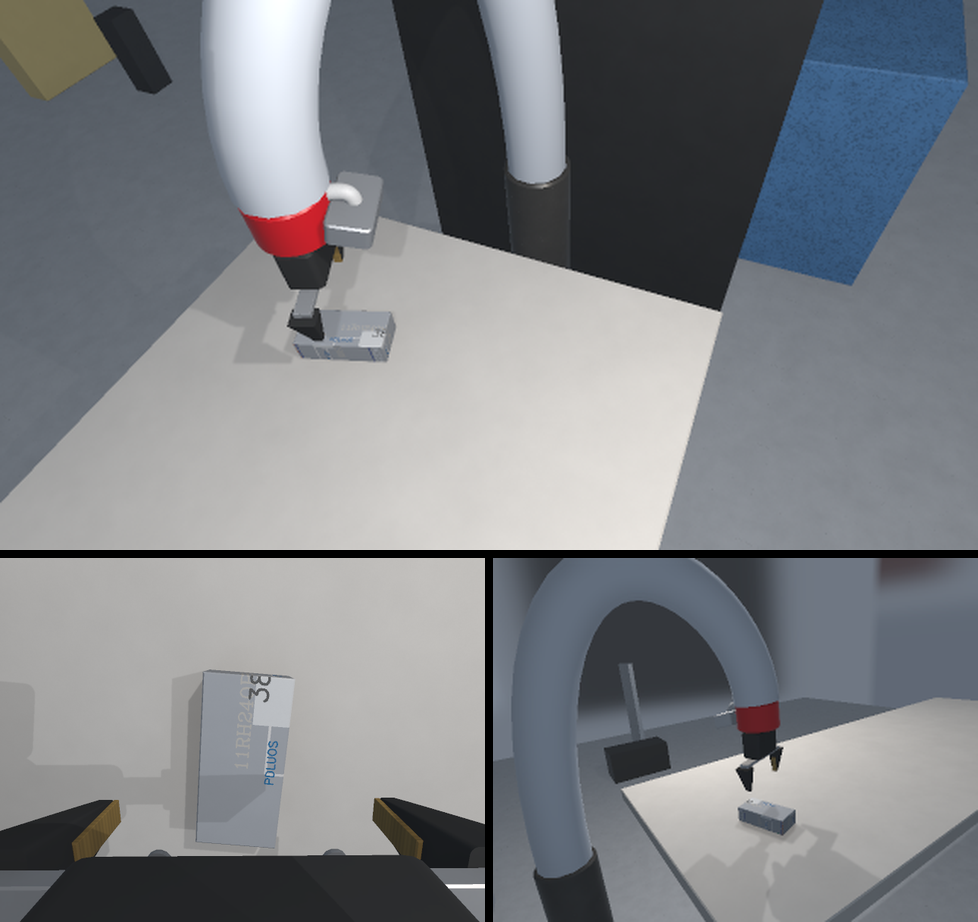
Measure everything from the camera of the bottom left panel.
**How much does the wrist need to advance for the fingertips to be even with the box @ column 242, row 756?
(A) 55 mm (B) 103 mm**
(A) 55 mm

